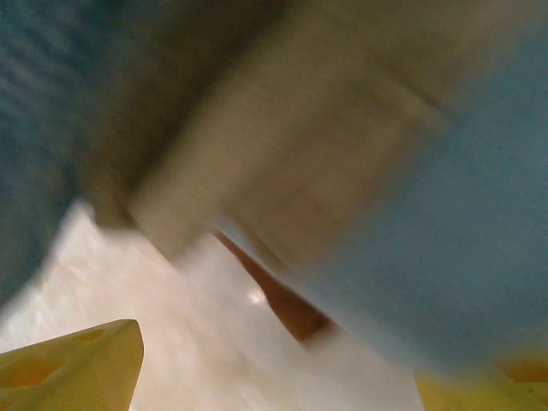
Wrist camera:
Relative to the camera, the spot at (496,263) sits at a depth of 8.0 centimeters.
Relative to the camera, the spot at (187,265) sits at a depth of 13.2 centimeters.
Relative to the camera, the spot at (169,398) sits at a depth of 15.1 centimeters.
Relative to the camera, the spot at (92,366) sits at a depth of 7.0 centimeters.
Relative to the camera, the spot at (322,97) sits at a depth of 9.3 centimeters.
